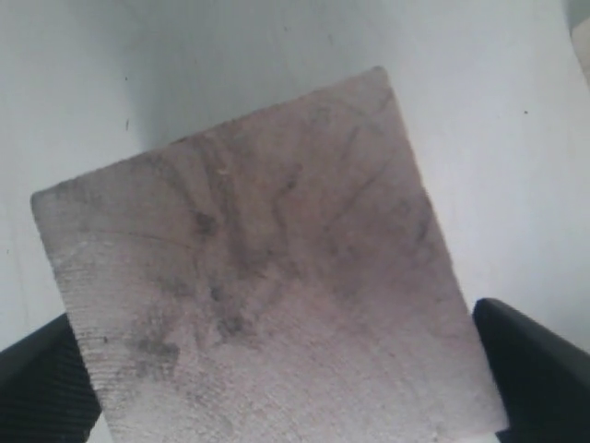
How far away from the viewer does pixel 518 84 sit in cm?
16.6

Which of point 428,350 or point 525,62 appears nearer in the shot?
point 428,350

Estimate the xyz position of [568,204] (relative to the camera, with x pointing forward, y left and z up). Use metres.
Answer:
(0.166, -0.099, 0.000)

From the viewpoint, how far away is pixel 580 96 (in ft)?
0.54

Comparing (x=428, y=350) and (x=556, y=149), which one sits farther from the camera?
(x=556, y=149)

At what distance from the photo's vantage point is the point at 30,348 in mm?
88

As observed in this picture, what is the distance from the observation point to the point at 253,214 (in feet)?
0.29

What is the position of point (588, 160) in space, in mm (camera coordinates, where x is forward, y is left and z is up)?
(165, -106, 16)

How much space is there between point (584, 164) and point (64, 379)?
0.17m

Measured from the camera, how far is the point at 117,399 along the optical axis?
9.0 cm

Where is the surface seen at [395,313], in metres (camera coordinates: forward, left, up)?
(0.088, -0.020, -0.021)

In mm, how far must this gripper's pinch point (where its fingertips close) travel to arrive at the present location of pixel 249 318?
34

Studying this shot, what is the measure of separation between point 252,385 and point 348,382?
1.9 cm

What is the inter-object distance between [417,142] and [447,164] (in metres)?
0.01

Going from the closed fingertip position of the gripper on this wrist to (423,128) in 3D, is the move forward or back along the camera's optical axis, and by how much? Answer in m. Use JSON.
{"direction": "forward", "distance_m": 0.047}

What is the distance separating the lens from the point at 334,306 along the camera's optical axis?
0.09 meters

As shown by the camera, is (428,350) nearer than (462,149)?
Yes

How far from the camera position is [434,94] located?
166 mm

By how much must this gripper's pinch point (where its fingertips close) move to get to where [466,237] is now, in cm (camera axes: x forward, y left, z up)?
(4.7, -6.4, 1.9)

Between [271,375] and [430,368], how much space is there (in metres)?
0.03

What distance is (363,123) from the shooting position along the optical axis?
8.8 centimetres

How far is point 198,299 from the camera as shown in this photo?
0.292ft

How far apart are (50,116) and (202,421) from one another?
5.23 inches

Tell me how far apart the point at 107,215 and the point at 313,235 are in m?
0.04

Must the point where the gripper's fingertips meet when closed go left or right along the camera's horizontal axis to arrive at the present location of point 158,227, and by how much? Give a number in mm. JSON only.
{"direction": "left", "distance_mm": 26}
